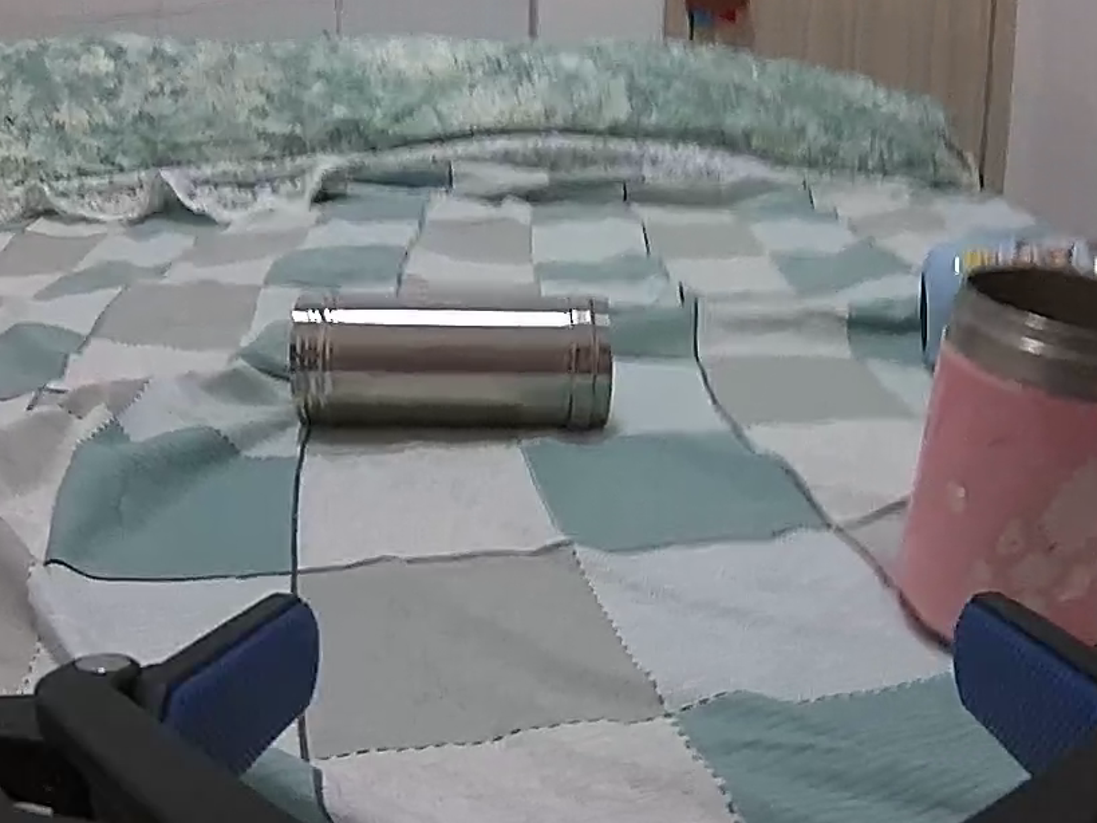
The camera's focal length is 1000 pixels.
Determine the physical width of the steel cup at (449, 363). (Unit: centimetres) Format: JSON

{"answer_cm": 5.7}

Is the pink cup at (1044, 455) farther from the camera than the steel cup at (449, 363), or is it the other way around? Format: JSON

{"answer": "steel cup"}

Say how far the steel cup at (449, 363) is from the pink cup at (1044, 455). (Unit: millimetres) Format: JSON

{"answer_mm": 280}

